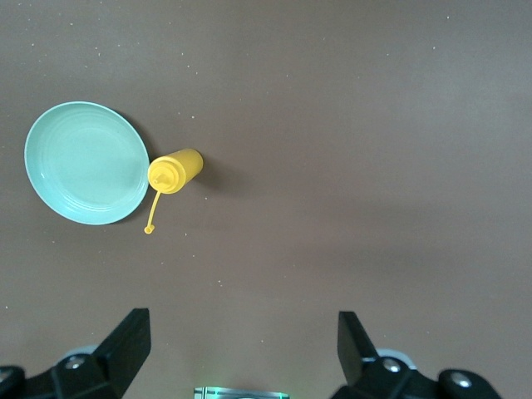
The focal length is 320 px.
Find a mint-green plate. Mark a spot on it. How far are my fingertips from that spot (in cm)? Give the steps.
Where the fingertips would meet: at (246, 318), depth ~ 16.4 cm
Mint-green plate: at (87, 161), depth ~ 52.9 cm
Forward = object depth - fingertip depth = 52.9 - 16.4 = 36.5 cm
Right of the fingertips ~ -28.8 cm
Down from the fingertips ~ -12.5 cm
Distance = sqrt(forward**2 + right**2 + down**2) = sqrt(36.5**2 + (-28.8)**2 + (-12.5)**2) = 48.1 cm
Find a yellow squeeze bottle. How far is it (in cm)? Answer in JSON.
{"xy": [174, 169], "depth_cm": 38.8}
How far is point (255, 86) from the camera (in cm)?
50.6
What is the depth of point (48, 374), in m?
0.102
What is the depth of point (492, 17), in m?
0.485
